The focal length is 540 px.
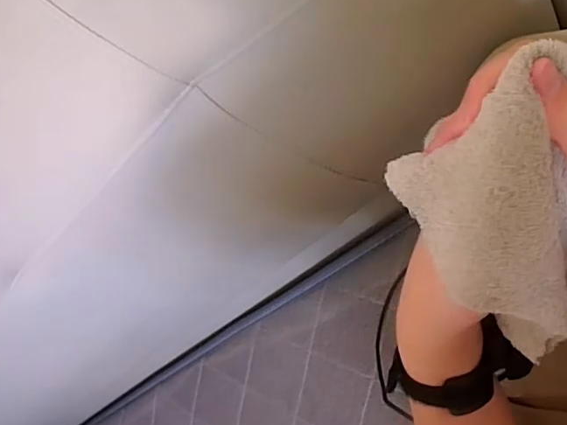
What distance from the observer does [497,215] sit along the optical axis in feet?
0.63

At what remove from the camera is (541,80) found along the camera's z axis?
0.599 feet

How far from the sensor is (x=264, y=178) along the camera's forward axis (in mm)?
491

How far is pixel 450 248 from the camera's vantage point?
21.2cm

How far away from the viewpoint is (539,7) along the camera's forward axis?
406 millimetres

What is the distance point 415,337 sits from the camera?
27.8 cm

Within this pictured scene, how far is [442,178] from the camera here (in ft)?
0.70
